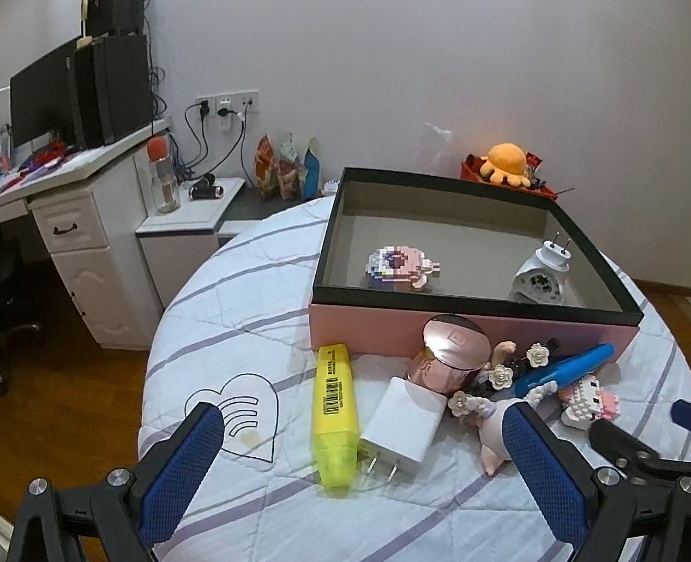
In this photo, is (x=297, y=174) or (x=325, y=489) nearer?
(x=325, y=489)

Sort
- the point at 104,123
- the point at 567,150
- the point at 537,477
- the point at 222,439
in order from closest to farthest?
the point at 537,477, the point at 222,439, the point at 104,123, the point at 567,150

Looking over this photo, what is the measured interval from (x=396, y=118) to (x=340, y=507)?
1.218 metres

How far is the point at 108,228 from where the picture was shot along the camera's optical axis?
0.812 meters

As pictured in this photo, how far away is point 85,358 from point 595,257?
1.597 metres

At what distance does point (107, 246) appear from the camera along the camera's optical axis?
819mm

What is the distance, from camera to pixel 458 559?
126 mm

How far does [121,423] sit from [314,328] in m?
1.073

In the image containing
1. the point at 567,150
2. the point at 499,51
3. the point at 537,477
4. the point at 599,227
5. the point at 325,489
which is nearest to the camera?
the point at 537,477

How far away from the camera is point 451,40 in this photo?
921 millimetres

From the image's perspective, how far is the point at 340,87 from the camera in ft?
3.462

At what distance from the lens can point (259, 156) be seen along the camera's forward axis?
3.606 ft

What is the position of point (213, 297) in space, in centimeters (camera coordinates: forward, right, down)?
(28.7, -11.9, 1.3)

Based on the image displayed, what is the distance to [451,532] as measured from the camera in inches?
5.49

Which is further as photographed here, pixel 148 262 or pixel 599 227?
pixel 599 227

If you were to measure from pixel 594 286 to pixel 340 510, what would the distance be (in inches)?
12.60

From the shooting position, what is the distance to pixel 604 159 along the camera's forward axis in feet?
3.662

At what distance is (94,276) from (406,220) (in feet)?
3.325

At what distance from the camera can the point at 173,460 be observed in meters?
0.072

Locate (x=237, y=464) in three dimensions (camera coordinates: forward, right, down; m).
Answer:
(0.171, -0.066, 0.107)

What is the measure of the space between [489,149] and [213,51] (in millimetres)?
1112

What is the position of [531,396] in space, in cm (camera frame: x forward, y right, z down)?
(18.0, 11.8, 7.2)

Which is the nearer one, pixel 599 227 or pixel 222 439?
pixel 222 439
